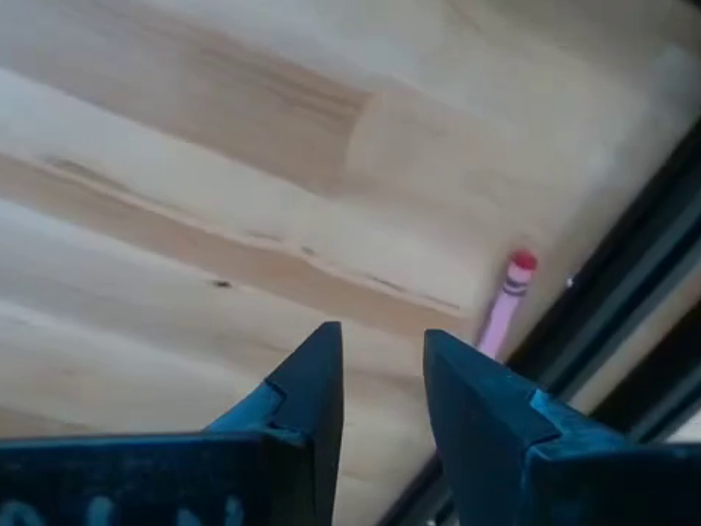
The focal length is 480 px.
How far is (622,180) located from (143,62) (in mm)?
159

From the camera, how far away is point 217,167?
0.157 metres

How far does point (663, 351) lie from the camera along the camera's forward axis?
0.194m

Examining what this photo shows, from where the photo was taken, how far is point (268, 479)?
3.6 cm

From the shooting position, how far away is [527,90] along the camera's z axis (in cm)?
14.7

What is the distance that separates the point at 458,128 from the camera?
0.502 feet

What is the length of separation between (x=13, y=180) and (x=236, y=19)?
0.092 meters

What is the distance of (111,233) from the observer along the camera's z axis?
0.549ft

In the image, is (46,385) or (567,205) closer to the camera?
(567,205)

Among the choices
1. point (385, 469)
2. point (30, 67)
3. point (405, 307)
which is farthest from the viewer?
point (385, 469)

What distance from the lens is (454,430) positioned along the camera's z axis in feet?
0.279

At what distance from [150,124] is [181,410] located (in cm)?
12.7

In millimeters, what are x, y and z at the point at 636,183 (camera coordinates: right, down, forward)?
(99, -27, 164)

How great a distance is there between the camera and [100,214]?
0.164 metres

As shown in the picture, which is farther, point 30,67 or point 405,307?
point 405,307

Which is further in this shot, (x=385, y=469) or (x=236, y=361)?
(x=385, y=469)

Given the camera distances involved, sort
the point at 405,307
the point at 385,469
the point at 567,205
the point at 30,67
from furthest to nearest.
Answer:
the point at 385,469, the point at 405,307, the point at 567,205, the point at 30,67

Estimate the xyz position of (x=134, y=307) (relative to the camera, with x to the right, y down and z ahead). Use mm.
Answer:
(-83, 17, 184)

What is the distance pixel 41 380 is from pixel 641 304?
237 mm

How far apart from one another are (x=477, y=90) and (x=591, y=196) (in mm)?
57

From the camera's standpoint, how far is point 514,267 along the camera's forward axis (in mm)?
174

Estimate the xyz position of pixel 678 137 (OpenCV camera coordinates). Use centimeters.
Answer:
(10.8, -4.1, 15.6)

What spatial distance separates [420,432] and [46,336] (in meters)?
0.165
